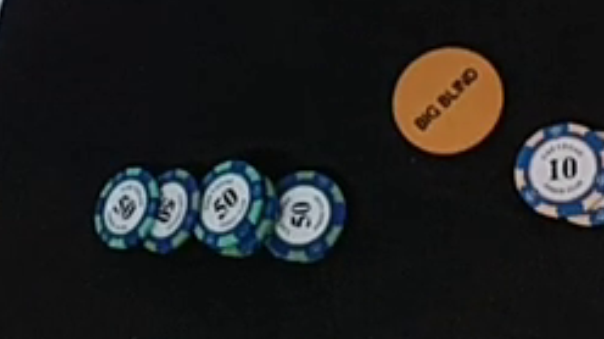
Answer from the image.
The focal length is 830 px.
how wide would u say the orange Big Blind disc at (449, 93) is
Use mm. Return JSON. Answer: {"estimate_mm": 48}
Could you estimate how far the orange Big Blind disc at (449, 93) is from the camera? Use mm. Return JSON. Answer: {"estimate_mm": 359}
